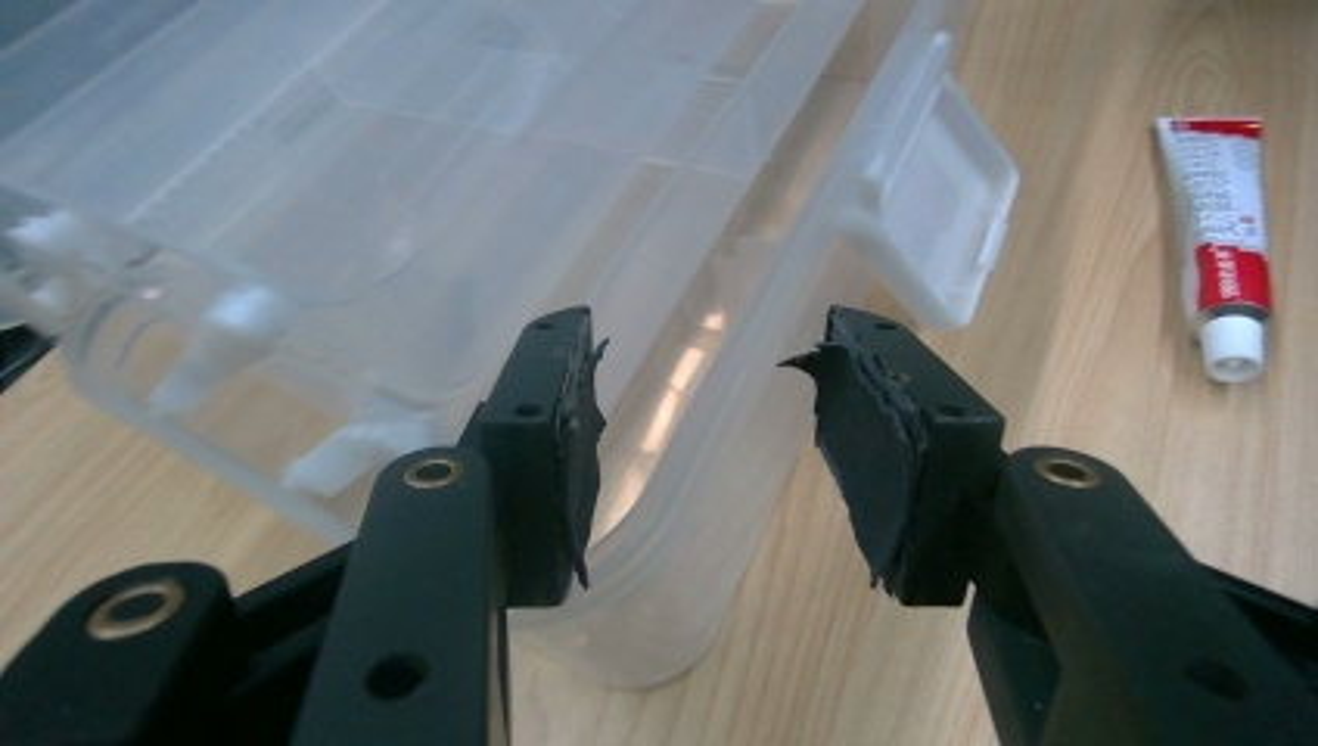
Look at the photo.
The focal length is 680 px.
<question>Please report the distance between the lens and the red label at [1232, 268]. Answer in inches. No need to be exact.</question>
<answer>9 in</answer>
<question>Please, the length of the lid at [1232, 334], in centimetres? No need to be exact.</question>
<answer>2 cm</answer>
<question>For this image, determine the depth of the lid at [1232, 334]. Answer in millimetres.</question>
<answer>210 mm</answer>
